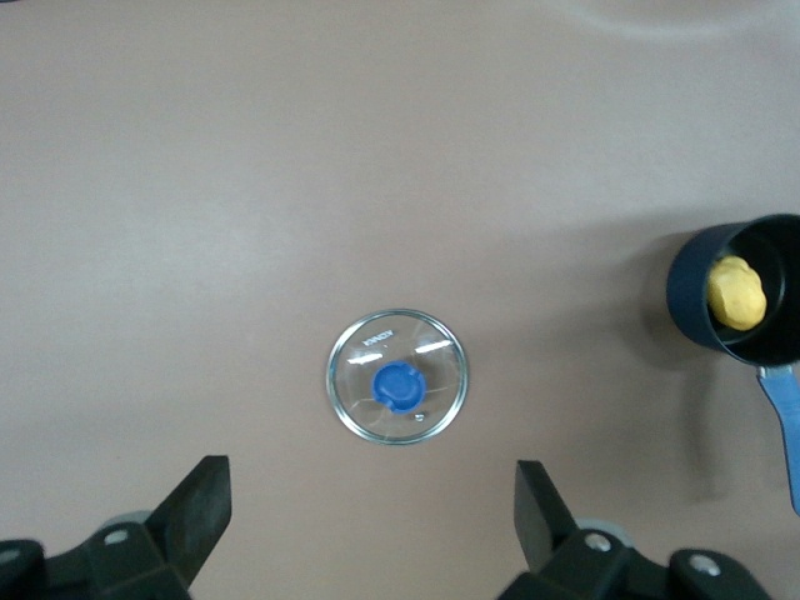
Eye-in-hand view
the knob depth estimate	55 cm
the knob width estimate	6 cm
